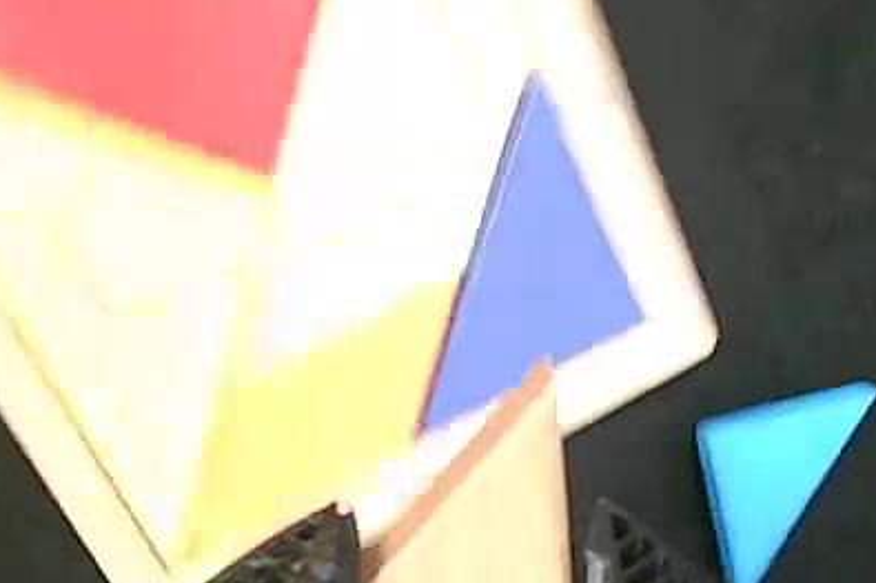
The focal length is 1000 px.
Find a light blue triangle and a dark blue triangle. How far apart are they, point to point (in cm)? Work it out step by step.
Light blue triangle: at (772, 475), depth ~ 19.3 cm
Dark blue triangle: at (537, 267), depth ~ 18.1 cm
Offset in the image plane ~ 6.0 cm
Depth offset = 19.3 - 18.1 = 1.2 cm
Straight-line distance = sqrt(offset in the image plane**2 + depth offset**2) = sqrt(6.0**2 + 1.2**2) = 6.1 cm
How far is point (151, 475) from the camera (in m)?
0.183
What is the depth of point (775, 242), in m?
0.191
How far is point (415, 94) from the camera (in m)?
0.174
